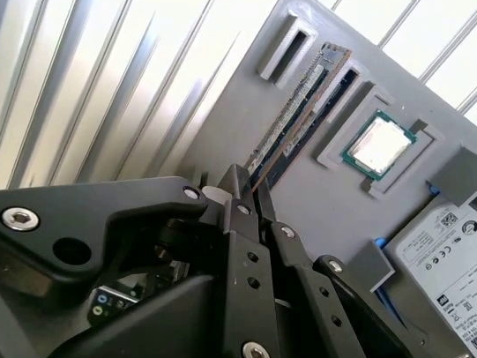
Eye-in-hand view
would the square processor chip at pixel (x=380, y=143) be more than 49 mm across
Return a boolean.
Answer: False
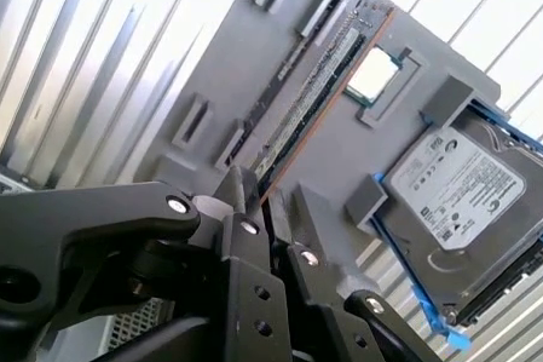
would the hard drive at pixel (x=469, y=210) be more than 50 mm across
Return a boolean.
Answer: True
